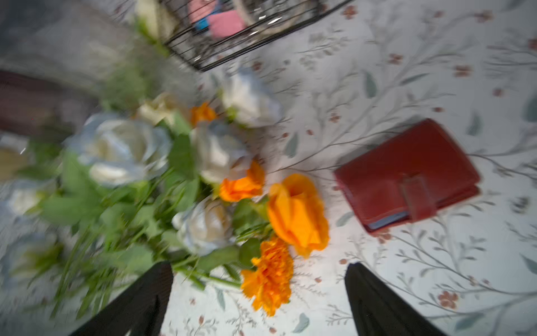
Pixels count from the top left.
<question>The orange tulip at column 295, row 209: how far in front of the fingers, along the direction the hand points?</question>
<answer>About 3.2 in</answer>
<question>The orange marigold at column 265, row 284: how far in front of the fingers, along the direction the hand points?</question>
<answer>About 2.5 in</answer>
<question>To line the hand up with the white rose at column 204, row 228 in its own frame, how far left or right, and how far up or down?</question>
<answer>Left 2.5 in / down 2.4 in</answer>
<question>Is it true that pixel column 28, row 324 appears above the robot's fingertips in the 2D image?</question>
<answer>No</answer>
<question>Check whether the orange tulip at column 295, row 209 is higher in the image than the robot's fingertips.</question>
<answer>Yes</answer>
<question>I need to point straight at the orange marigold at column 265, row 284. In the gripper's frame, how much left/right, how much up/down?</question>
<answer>Right 0.2 in / down 4.2 in</answer>
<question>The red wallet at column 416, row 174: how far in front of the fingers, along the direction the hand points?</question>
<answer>About 3.9 in</answer>
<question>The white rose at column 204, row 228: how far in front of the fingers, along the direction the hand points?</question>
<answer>About 3.6 in</answer>
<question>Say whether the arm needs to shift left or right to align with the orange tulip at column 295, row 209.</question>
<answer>Right</answer>
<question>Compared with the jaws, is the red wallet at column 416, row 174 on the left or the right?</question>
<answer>Right</answer>
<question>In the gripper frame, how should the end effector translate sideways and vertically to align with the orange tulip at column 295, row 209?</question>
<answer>Right 1.3 in / down 1.2 in</answer>
